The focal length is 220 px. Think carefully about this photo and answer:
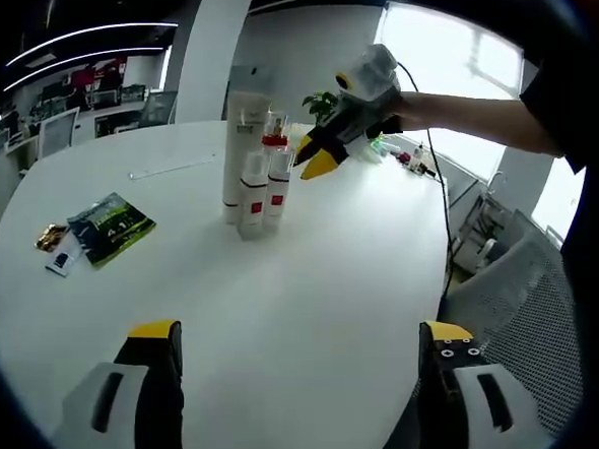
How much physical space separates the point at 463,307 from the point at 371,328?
0.535ft

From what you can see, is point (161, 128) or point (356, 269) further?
point (161, 128)

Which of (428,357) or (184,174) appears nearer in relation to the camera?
(428,357)

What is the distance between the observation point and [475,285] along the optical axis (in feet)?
0.743

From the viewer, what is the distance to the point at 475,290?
0.731 ft

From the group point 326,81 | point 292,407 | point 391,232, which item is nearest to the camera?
point 292,407

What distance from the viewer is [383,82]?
200 millimetres

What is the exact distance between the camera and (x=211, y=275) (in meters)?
0.222

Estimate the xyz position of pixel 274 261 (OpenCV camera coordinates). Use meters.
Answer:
(-0.031, 0.047, 0.267)

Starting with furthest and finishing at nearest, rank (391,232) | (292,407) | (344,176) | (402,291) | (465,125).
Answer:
(344,176) > (391,232) > (402,291) > (465,125) > (292,407)

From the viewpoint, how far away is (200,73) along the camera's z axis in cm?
200.4

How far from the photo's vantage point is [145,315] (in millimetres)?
155

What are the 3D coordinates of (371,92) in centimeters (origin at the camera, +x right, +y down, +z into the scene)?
(8.3, -15.4, 20.7)

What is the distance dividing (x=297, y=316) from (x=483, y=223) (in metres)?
2.171

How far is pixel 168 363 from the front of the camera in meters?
0.060

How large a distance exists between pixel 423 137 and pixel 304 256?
7.669 ft

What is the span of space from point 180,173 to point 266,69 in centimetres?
320.1

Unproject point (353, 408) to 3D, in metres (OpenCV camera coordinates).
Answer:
(0.047, 0.159, 0.130)

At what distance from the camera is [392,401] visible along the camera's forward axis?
136 millimetres

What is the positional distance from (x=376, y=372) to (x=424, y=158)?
5.033ft

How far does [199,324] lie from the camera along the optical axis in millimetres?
170

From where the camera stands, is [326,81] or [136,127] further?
[326,81]

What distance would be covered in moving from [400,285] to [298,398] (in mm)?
213
